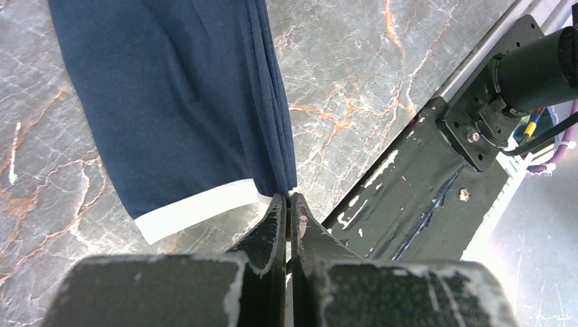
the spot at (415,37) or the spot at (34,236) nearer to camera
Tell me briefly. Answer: That would be the spot at (34,236).
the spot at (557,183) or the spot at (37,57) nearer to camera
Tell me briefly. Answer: That would be the spot at (37,57).
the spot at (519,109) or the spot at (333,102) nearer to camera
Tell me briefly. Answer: That would be the spot at (333,102).
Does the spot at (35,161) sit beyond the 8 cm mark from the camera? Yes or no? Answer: Yes.
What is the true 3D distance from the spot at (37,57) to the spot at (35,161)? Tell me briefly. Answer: I get 6.0 cm.
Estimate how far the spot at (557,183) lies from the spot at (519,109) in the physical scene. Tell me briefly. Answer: Around 11.4 cm.
